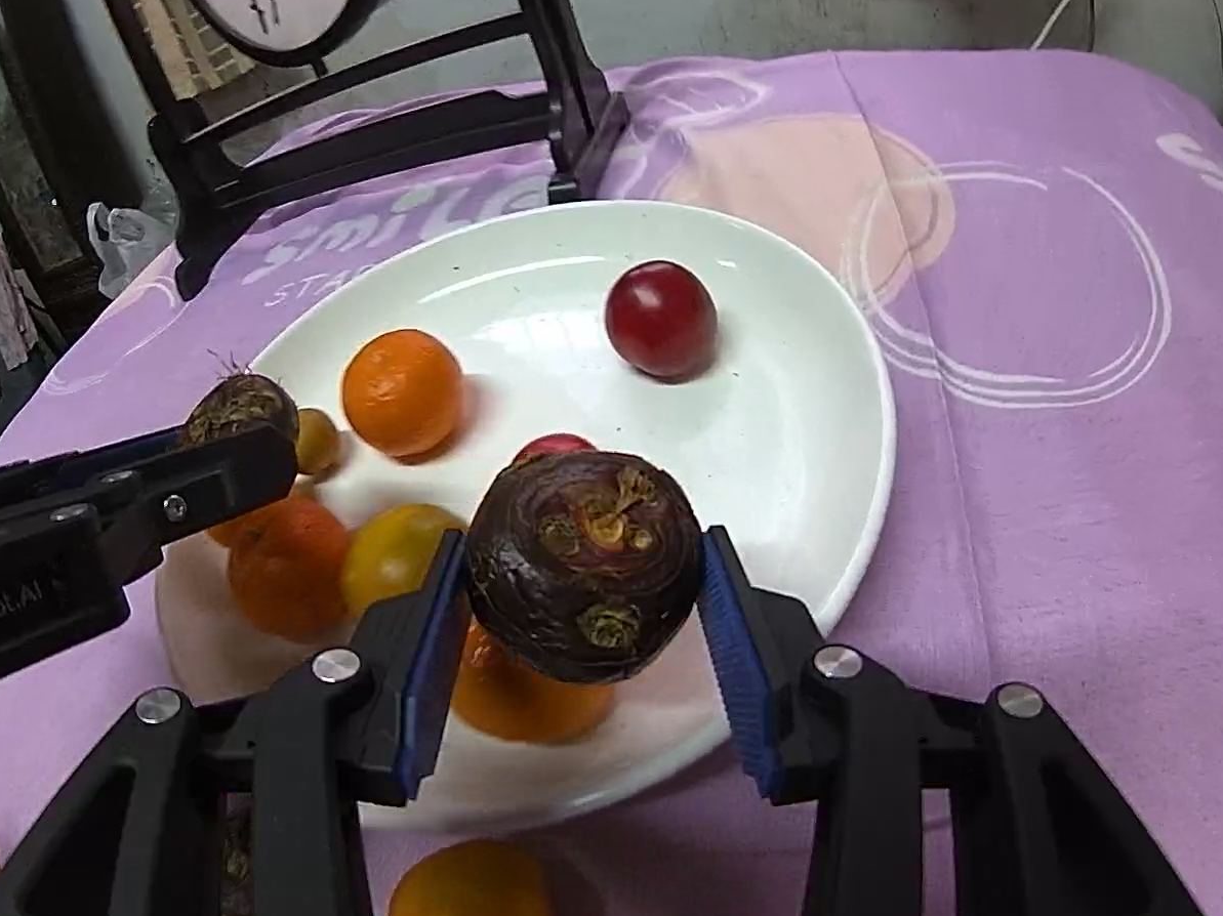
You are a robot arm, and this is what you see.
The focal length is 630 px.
- If the orange fruit near (401,384)'s image x-coordinate (increasing rightward) were mistakenly reported using the red tomato near (657,315)'s, would the value be too large or too small?
(A) too small (B) too large
- (B) too large
- From the camera, which is not to the right of the other, the orange fruit near (401,384) or the red tomato near (657,315)?
(A) the red tomato (B) the orange fruit
- (B) the orange fruit
